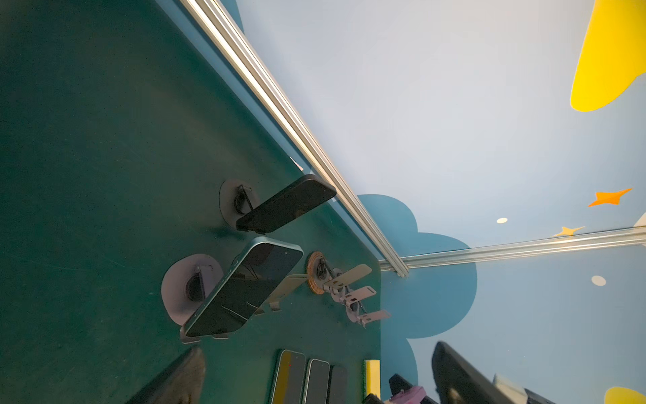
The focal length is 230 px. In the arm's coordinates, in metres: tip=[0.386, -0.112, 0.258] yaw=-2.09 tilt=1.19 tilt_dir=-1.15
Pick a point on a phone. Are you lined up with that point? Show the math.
Phone: pixel (267, 258)
Going straight down, the gripper lands at: (106, 338)
Gap right in the image ≈ 0.069 m
Gap up in the image ≈ 0.066 m
Image right, in the arm's axes = (cos(yaw), sin(yaw)) = (cos(-2.09), sin(-2.09)) = (-0.496, -0.868)
Image up, in the arm's axes = (-sin(yaw), cos(yaw)) = (0.868, -0.496)
Move = gap right × image right + gap up × image up = 0.069 × (-0.496, -0.868) + 0.066 × (0.868, -0.496) = (0.023, -0.093) m
New position = tip + move = (0.386, -0.112) + (0.023, -0.093) = (0.409, -0.205) m
Length of the move = √(0.023² + (-0.093)²) = 0.096 m
Lined up (within 0.02 m)? 0.096 ≥ 0.02, so no
